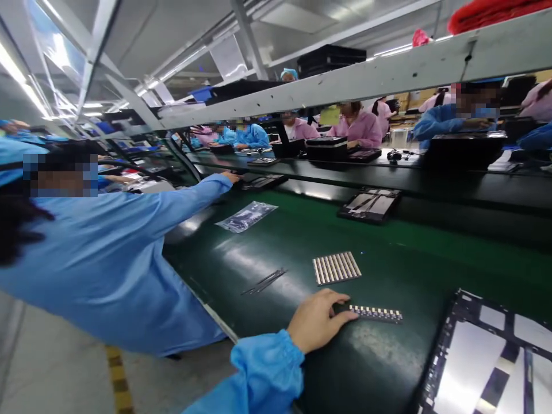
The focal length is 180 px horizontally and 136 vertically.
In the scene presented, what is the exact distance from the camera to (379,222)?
46.6cm

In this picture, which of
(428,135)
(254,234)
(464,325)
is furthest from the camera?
(428,135)

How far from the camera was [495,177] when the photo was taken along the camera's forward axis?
52.8cm

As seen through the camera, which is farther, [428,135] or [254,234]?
[428,135]

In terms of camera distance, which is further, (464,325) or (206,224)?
(206,224)

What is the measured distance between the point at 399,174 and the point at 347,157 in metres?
0.354

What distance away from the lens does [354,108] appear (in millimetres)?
1161

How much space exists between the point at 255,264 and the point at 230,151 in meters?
2.030

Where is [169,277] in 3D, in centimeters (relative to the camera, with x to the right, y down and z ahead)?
(-33.2, 30.6, 70.1)

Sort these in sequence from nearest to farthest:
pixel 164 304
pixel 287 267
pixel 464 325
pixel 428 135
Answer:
1. pixel 464 325
2. pixel 287 267
3. pixel 164 304
4. pixel 428 135

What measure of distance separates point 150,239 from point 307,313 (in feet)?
1.948

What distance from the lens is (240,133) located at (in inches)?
90.30

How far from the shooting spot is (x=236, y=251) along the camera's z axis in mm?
569

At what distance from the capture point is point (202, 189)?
2.662 feet

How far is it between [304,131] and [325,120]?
31.12 inches

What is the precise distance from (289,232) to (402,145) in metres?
3.397

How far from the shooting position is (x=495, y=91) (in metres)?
0.548

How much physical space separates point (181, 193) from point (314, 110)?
0.564 m

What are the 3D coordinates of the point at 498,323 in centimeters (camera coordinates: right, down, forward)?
(32.4, 23.3, 19.1)

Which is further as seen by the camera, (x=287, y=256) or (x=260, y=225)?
(x=260, y=225)

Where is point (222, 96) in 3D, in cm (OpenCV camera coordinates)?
(-14.0, -40.7, 54.5)

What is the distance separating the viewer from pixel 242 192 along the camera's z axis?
0.963 m

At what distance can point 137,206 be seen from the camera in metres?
0.636
